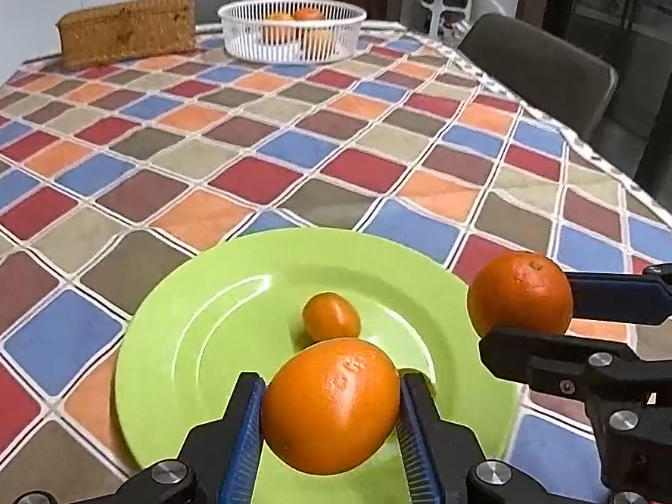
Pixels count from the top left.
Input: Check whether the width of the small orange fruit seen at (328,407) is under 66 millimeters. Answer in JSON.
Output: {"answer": true}
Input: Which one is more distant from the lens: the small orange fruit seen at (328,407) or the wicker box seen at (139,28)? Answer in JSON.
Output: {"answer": "wicker box"}
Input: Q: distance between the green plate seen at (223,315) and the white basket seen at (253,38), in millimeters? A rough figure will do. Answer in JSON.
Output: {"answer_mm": 580}
